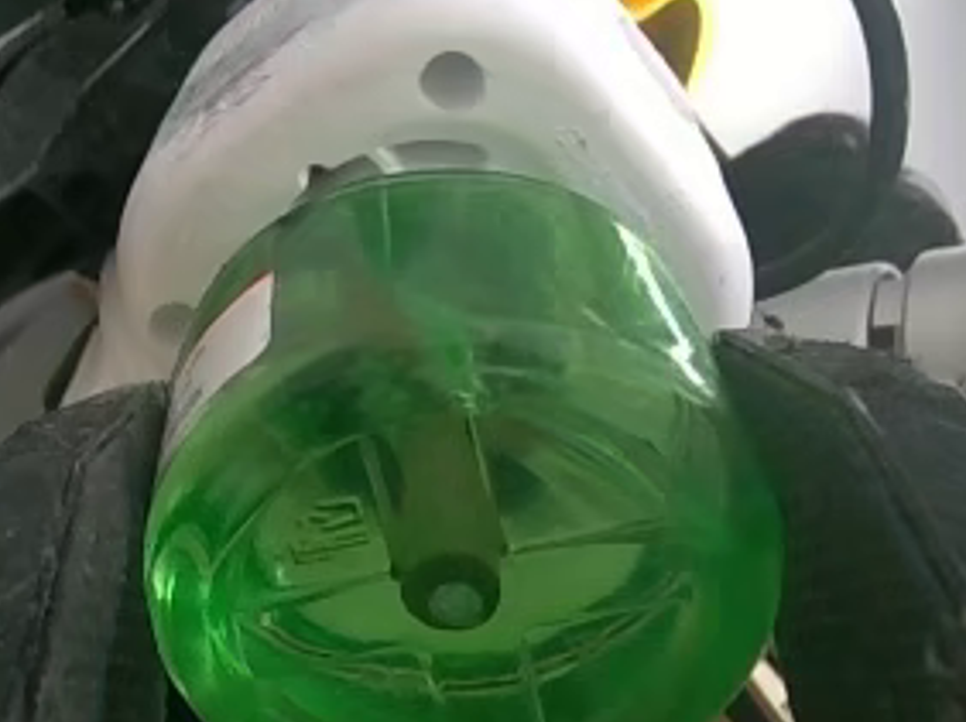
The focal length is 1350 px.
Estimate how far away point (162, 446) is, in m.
0.10
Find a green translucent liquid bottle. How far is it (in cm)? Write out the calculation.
Pixel: (460, 538)
Opposite edges: (155, 494), (765, 494)
Span in pixels = 765 - 155 = 610 px
Physical span ≈ 4.1 cm
Depth = focal length · physical span / span in pixels = 1350 · 4.1 / 610 = 9.1 cm
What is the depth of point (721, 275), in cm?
12.5
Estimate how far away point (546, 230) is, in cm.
10.2
